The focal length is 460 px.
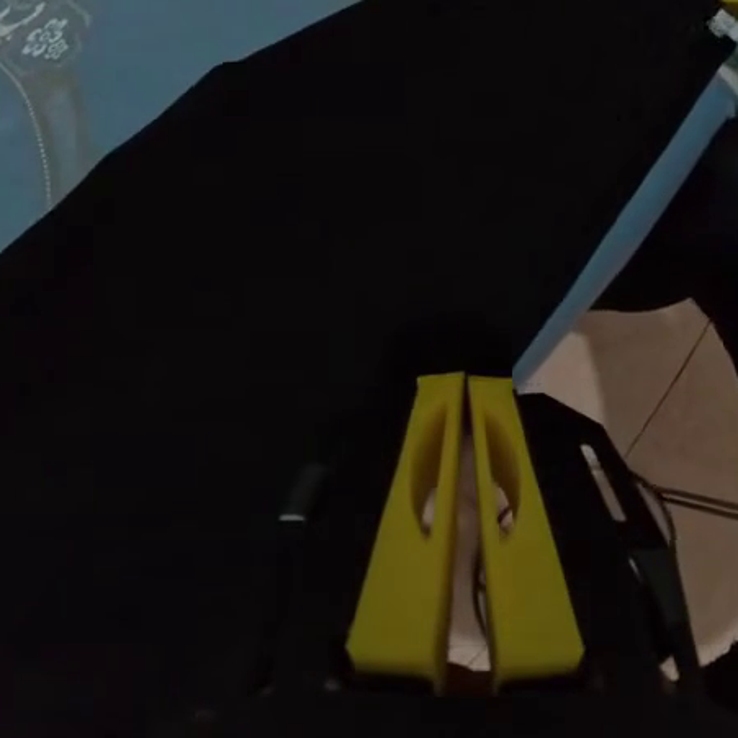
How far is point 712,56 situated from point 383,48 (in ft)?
1.059

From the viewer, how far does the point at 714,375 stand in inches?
38.64

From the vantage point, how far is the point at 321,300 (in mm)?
269

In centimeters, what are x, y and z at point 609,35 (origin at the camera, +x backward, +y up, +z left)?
(-30.5, 29.9, -19.2)

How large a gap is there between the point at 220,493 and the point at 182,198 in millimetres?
179

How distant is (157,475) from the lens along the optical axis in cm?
24.9

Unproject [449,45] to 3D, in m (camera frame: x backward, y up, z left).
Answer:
(-0.300, 0.247, -0.049)

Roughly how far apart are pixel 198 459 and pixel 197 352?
0.196 ft

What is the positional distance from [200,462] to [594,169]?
0.322 meters

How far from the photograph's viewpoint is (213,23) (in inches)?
12.04

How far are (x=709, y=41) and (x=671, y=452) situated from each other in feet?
3.262

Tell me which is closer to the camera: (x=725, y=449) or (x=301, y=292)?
(x=301, y=292)

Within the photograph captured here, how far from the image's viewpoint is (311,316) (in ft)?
0.878

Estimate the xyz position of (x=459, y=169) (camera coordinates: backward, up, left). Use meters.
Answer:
(-0.284, 0.132, -0.055)

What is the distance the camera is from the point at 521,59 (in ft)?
0.980

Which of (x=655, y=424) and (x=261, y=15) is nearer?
(x=261, y=15)

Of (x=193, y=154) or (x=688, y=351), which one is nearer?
(x=193, y=154)

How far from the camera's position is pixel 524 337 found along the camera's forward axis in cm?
27.2

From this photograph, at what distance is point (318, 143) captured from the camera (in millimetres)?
285

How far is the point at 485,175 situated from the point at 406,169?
0.052m

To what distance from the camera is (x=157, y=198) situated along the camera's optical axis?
0.275 metres
